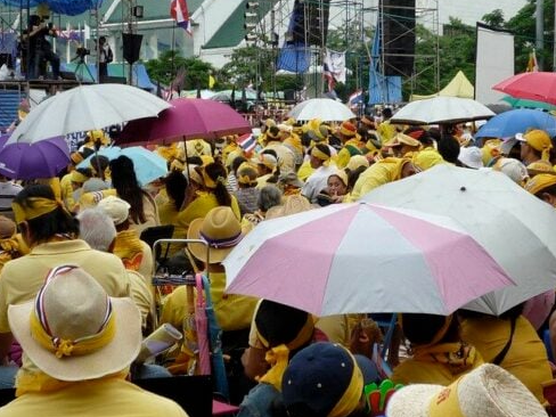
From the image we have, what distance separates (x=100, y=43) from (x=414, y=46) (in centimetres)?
1174

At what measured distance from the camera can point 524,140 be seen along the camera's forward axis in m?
9.27

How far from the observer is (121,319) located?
312 centimetres

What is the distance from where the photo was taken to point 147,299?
5098 millimetres

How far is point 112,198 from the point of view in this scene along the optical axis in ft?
19.8

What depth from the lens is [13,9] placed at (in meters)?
33.6

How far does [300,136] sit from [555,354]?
35.3ft

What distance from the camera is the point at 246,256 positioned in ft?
13.9

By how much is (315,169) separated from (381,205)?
23.4 ft

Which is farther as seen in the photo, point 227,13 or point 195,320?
point 227,13

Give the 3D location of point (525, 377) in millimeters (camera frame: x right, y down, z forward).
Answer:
(944, 645, 4024)

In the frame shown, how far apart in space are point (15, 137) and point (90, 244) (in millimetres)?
2248

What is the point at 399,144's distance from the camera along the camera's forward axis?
35.4 ft

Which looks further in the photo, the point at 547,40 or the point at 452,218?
the point at 547,40

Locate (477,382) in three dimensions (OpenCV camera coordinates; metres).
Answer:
(0.45, 0.39, 2.37)

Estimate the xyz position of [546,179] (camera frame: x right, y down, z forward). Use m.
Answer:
(1.63, -0.18, 6.41)

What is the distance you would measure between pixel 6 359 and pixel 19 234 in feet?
2.88

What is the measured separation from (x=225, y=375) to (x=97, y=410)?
1775 mm

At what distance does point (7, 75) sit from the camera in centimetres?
2621

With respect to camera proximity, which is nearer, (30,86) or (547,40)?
(30,86)

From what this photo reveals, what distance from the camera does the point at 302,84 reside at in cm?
3917

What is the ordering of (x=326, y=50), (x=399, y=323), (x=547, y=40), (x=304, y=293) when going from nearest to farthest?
(x=304, y=293) < (x=399, y=323) < (x=326, y=50) < (x=547, y=40)

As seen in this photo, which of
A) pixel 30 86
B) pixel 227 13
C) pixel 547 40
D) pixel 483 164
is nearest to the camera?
pixel 483 164
